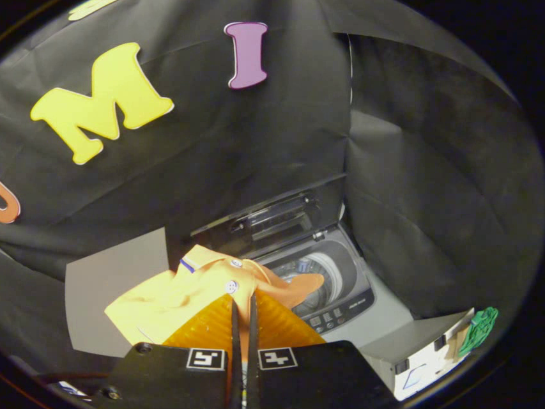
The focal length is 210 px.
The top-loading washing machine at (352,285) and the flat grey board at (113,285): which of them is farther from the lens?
the top-loading washing machine
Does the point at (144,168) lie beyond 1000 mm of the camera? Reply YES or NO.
NO
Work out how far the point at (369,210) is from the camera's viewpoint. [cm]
87.8 cm
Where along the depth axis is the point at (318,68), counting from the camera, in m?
0.507 m
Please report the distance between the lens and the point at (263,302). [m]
0.113 m
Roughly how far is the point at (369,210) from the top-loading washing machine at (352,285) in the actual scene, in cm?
49.2 cm
